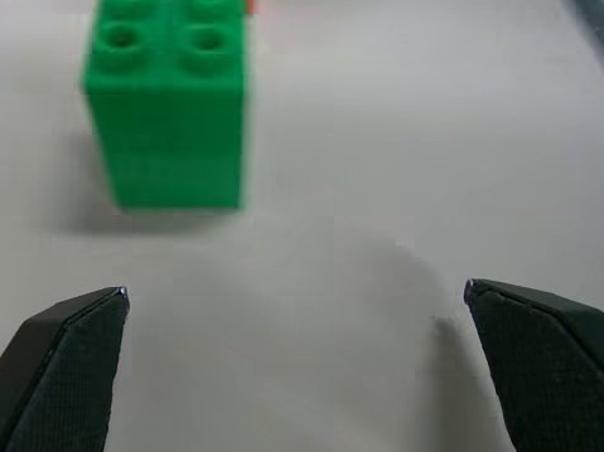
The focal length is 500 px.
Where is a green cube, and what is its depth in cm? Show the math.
Pixel: (165, 68)
Edges: (86, 91), (245, 91)
Size in pixels = 245 − 86 = 159 px
True size ≈ 3.0 cm
Depth = focal length × true size ÷ size in pixels = 500 × 3.0 ÷ 159 = 9.4 cm
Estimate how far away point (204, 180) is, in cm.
11.3
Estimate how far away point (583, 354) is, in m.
0.067
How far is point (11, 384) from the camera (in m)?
0.063
